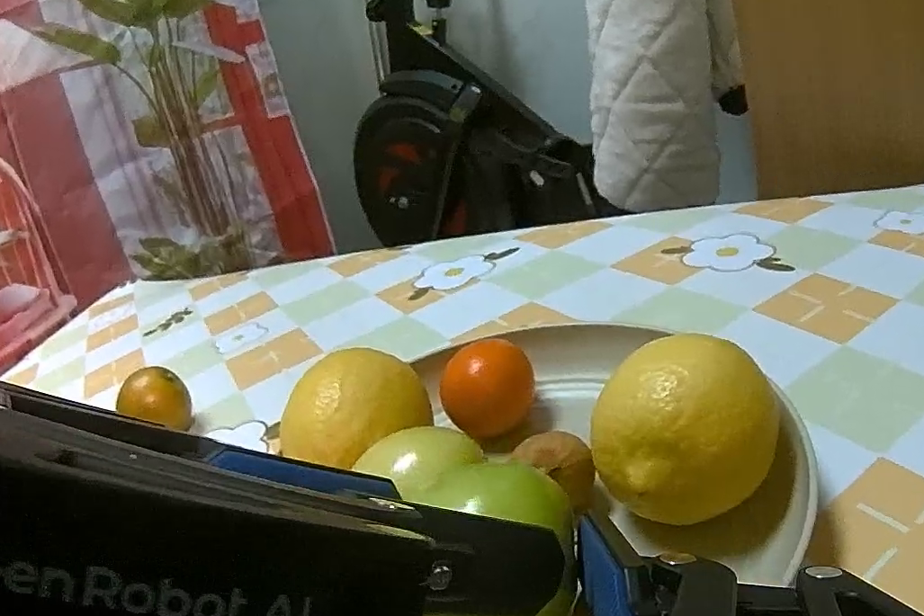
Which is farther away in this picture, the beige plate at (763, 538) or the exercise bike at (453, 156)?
The exercise bike.
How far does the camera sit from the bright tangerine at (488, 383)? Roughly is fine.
25 centimetres.
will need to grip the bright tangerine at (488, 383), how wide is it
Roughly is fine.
4 centimetres.
